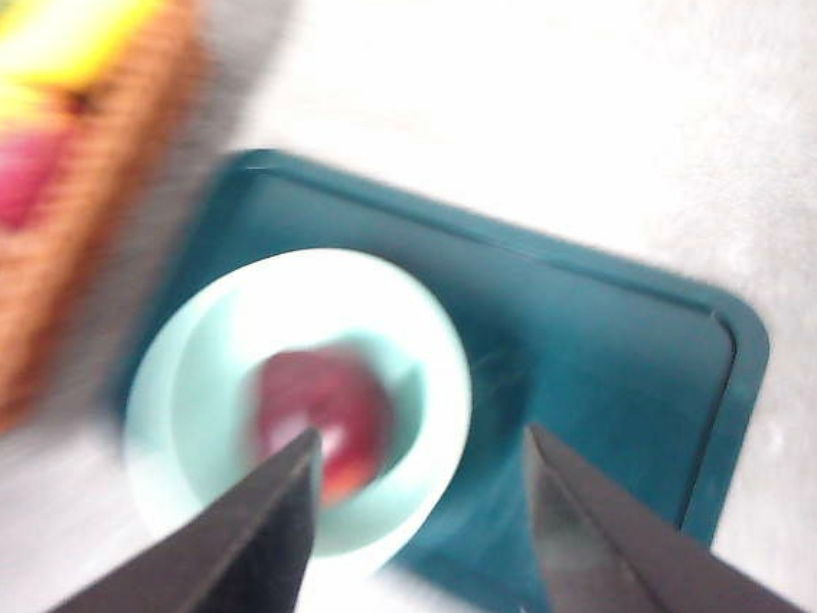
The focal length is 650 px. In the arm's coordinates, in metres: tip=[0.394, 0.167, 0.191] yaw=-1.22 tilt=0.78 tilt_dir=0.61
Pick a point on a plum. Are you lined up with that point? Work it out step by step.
Plum: at (323, 388)
Spot straight below the gripper: (510, 506)
Gap right in the picture ≈ -0.058 m
Gap up in the picture ≈ 0.035 m
Picture right, in the arm's axes = (cos(yaw), sin(yaw)) = (cos(-1.22), sin(-1.22)) = (0.344, -0.939)
Picture up, in the arm's axes = (-sin(yaw), cos(yaw)) = (0.939, 0.344)
Move = gap right × picture right + gap up × picture up = -0.058 × (0.344, -0.939) + 0.035 × (0.939, 0.344) = (0.013, 0.067) m
Target = tip + move = (0.394, 0.167) + (0.013, 0.067) = (0.407, 0.234) m
Length of the move = √(0.013² + 0.067²) = 0.068 m
Lined up (within 0.02 m)? 0.068 ≥ 0.02, so no
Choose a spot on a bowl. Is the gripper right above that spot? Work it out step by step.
Bowl: at (313, 297)
Spot straight below the gripper: (510, 506)
Gap right in the picture ≈ -0.076 m
Gap up in the picture ≈ 0.081 m
Picture right, in the arm's axes = (cos(yaw), sin(yaw)) = (cos(-1.22), sin(-1.22)) = (0.344, -0.939)
Picture up, in the arm's axes = (-sin(yaw), cos(yaw)) = (0.939, 0.344)
Move = gap right × picture right + gap up × picture up = -0.076 × (0.344, -0.939) + 0.081 × (0.939, 0.344) = (0.050, 0.099) m
Target = tip + move = (0.394, 0.167) + (0.050, 0.099) = (0.444, 0.266) m
Length of the move = √(0.050² + 0.099²) = 0.111 m
Lined up (within 0.02 m)? 0.111 ≥ 0.02, so no
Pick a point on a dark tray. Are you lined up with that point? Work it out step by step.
Dark tray: at (636, 359)
Spot straight below the gripper: (510, 506)
Gap right in the picture ≈ 0.055 m
Gap up in the picture ≈ 0.057 m
Picture right, in the arm's axes = (cos(yaw), sin(yaw)) = (cos(-1.22), sin(-1.22)) = (0.344, -0.939)
Picture up, in the arm's axes = (-sin(yaw), cos(yaw)) = (0.939, 0.344)
Move = gap right × picture right + gap up × picture up = 0.055 × (0.344, -0.939) + 0.057 × (0.939, 0.344) = (0.072, -0.032) m
Target = tip + move = (0.394, 0.167) + (0.072, -0.032) = (0.466, 0.135) m
Length of the move = √(0.072² + (-0.032)²) = 0.079 m
Lined up (within 0.02 m)? 0.079 ≥ 0.02, so no
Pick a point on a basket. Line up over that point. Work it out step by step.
Basket: at (15, 280)
Spot straight below the gripper: (510, 506)
Gap right in the picture ≈ -0.188 m
Gap up in the picture ≈ 0.083 m
Picture right, in the arm's axes = (cos(yaw), sin(yaw)) = (cos(-1.22), sin(-1.22)) = (0.344, -0.939)
Picture up, in the arm's axes = (-sin(yaw), cos(yaw)) = (0.939, 0.344)
Move = gap right × picture right + gap up × picture up = -0.188 × (0.344, -0.939) + 0.083 × (0.939, 0.344) = (0.013, 0.205) m
Target = tip + move = (0.394, 0.167) + (0.013, 0.205) = (0.407, 0.372) m
Length of the move = √(0.013² + 0.205²) = 0.205 m
Lined up already (within 0.02 m)? 0.205 ≥ 0.02, so no
